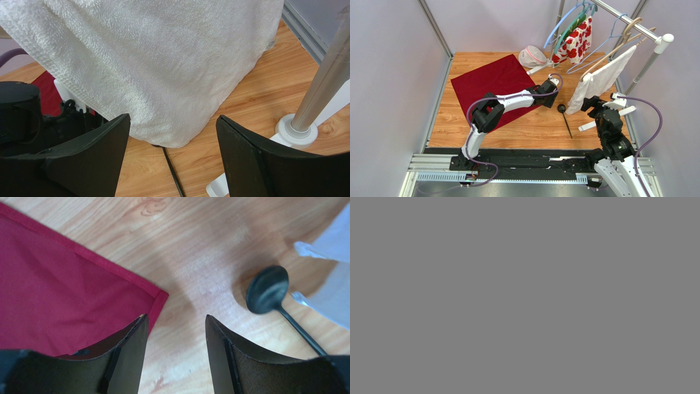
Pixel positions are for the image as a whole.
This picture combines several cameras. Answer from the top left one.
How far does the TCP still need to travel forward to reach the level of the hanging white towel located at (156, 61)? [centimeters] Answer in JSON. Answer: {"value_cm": 6.2}
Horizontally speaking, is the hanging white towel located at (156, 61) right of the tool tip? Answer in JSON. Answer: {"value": false}
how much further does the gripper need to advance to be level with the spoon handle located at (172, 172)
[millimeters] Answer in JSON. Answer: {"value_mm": 26}
